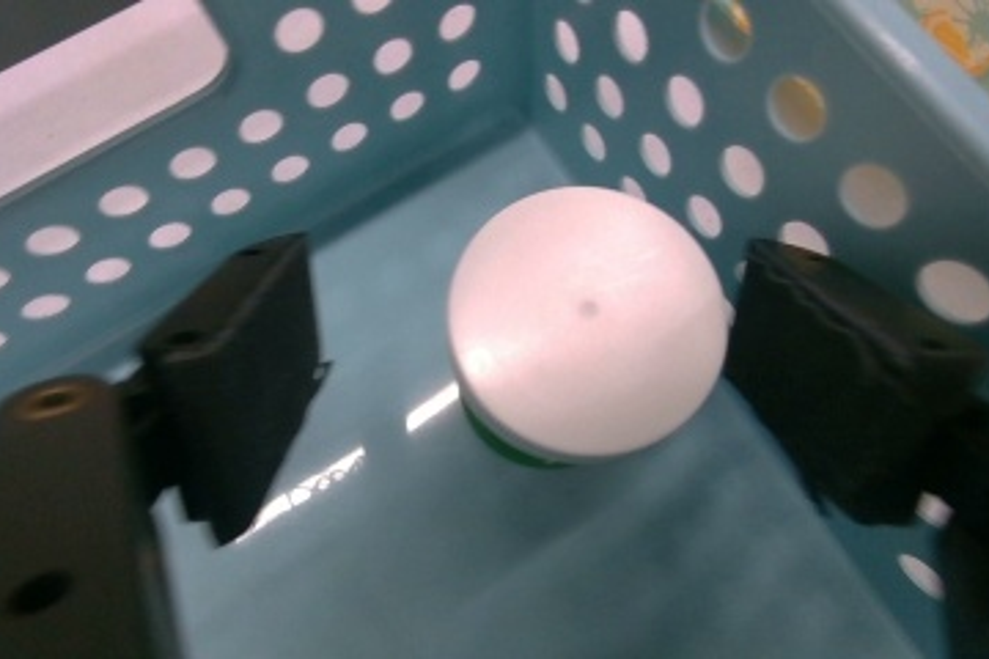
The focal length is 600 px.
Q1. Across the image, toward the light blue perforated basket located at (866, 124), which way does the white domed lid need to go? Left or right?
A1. Right

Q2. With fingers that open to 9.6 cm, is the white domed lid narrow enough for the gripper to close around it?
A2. Yes

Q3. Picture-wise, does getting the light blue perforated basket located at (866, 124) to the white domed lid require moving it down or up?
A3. Down

